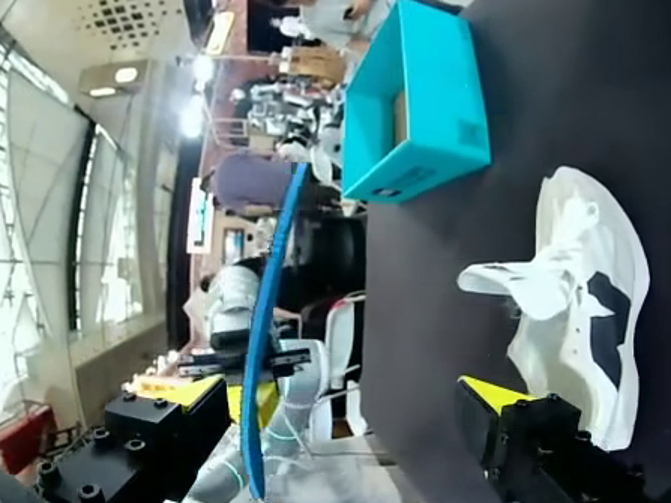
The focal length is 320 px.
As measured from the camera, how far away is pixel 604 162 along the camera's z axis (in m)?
0.227

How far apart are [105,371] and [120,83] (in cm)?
564.5

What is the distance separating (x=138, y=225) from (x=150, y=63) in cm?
335.8

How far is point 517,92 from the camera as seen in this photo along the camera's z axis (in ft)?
1.141

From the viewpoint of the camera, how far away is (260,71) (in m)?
5.369

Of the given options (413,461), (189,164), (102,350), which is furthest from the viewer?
(189,164)

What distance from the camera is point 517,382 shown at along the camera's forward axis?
33.6cm

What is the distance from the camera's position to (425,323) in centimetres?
59.7

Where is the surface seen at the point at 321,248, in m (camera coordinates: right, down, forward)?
(-0.091, -0.021, 2.139)

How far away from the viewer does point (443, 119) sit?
0.399 metres

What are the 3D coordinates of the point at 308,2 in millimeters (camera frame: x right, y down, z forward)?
(-147, -1300, 1264)

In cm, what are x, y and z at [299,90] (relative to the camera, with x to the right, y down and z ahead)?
(-51.5, -227.8, 405.1)

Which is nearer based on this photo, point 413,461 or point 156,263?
point 413,461

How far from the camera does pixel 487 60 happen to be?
1.316ft

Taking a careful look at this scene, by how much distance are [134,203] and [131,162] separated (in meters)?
0.831

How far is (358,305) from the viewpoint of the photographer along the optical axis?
5.071ft

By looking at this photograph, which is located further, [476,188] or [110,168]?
[110,168]

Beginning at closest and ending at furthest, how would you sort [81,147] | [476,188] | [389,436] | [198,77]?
[476,188] → [389,436] → [81,147] → [198,77]

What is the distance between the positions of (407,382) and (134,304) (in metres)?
6.837

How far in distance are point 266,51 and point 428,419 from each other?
6473mm

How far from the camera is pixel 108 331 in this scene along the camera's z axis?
5033 mm

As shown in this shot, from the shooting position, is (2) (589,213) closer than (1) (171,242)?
Yes

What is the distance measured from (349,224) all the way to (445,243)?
1494 millimetres
